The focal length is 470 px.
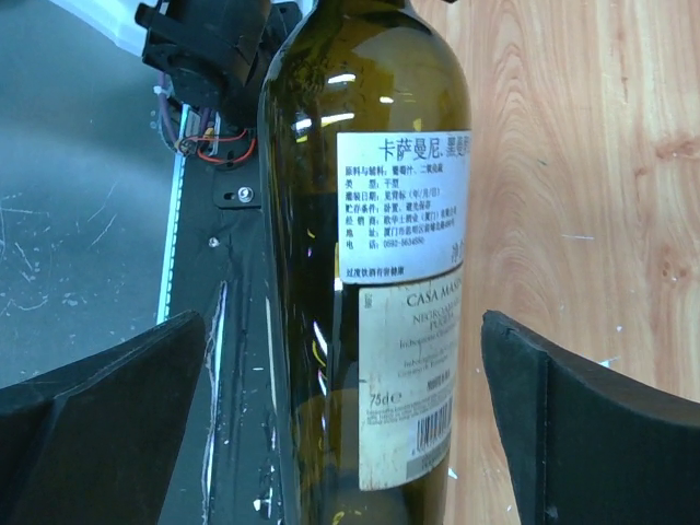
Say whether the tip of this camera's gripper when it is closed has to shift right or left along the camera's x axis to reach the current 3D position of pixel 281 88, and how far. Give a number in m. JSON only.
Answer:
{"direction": "left", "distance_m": 0.019}

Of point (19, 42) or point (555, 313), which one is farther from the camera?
point (19, 42)

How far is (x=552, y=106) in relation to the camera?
0.365 meters

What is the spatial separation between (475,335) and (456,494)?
115mm

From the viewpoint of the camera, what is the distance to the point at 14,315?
1.528ft

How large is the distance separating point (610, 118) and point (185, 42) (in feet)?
1.015

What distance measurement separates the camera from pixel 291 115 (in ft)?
0.472

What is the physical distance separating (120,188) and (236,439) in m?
0.263

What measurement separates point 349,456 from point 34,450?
0.366 ft

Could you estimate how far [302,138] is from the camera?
5.61 inches

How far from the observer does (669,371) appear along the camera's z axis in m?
0.313

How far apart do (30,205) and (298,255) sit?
0.461 meters

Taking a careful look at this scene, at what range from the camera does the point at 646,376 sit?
1.035ft

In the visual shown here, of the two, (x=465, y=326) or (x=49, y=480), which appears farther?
(x=465, y=326)

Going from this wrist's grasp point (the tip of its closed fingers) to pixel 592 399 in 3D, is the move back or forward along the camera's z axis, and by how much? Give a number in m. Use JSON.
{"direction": "back", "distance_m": 0.071}

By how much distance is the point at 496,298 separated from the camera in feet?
1.153

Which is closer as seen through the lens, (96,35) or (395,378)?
(395,378)

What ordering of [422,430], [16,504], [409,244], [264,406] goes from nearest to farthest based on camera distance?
[16,504], [409,244], [422,430], [264,406]

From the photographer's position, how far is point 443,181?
141 mm

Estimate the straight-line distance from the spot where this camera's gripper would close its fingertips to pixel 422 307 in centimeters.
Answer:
2.7

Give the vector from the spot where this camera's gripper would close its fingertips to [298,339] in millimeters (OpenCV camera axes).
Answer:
(-15, 8, 13)

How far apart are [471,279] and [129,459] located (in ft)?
0.965

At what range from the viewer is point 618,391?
0.082 m

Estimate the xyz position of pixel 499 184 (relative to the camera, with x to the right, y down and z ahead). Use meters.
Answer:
(0.118, -0.061, 0.366)

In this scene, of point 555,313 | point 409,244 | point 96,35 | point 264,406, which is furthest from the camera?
point 96,35

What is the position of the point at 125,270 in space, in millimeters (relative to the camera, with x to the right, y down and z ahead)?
(-209, 8, 441)

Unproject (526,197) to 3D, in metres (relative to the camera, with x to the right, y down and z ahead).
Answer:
(0.137, -0.050, 0.358)
